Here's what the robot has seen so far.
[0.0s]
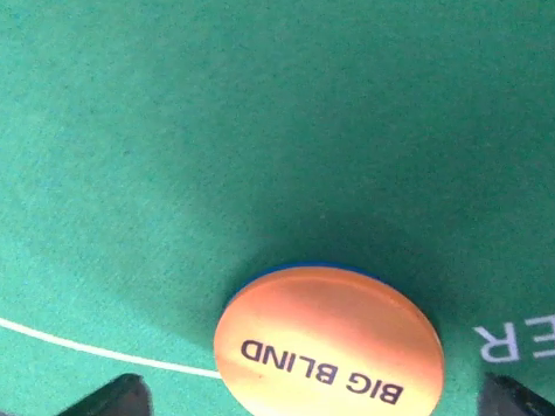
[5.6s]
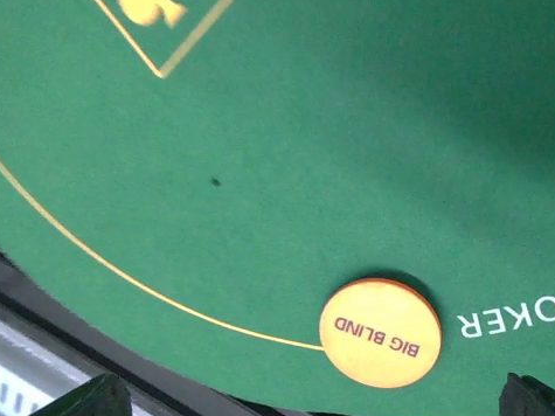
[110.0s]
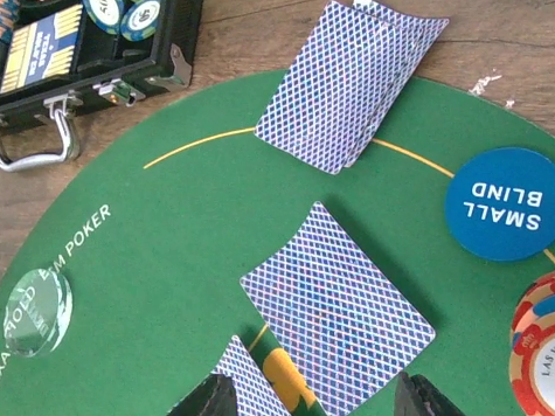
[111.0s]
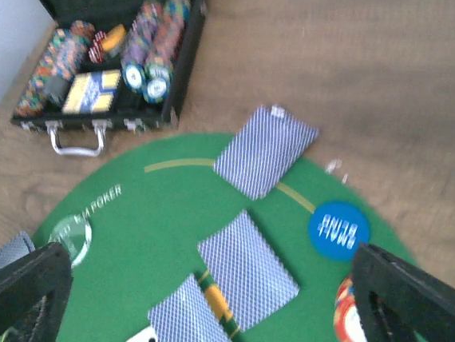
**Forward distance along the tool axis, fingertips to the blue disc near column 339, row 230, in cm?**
Approximately 13.9 centimetres.

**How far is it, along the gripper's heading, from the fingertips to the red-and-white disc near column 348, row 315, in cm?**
7.2 centimetres forward.

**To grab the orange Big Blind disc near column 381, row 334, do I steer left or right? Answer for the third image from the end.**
For the orange Big Blind disc near column 381, row 334, it's right.

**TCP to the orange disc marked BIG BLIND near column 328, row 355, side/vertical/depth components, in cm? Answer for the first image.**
0.3 centimetres right, 1.1 centimetres up and 0.2 centimetres forward in the hand's frame.

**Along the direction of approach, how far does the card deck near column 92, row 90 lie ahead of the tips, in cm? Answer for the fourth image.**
Around 37.3 centimetres forward.

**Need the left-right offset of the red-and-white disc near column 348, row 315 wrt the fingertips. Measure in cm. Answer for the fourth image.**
Something like 9.4 centimetres right.

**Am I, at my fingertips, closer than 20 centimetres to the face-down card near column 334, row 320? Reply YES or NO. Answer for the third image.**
YES

